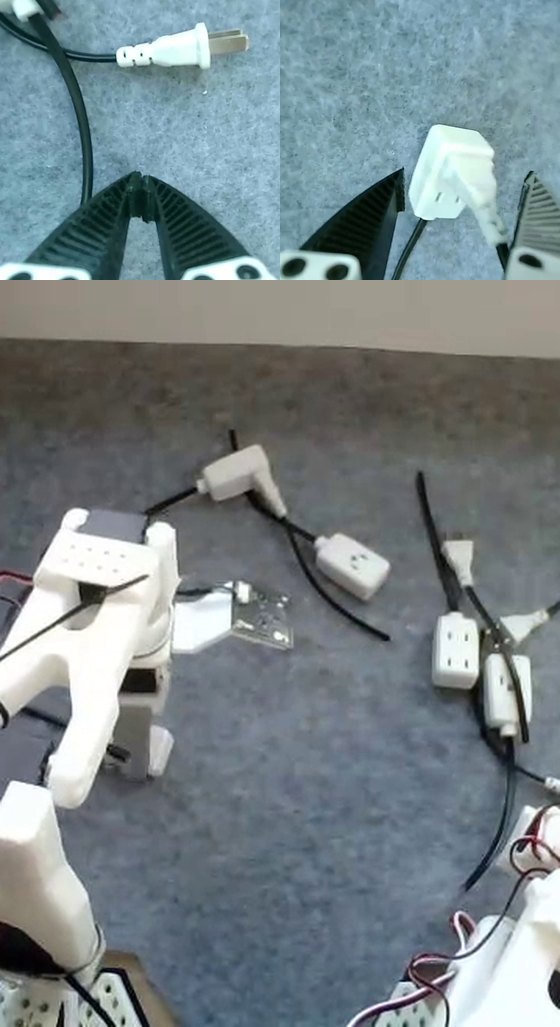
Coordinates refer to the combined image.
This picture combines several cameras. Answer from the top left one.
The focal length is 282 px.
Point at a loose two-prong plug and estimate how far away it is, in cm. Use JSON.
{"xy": [181, 47], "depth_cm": 11.6}
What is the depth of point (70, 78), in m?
0.127
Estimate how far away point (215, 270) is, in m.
0.074
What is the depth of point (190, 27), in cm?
13.2
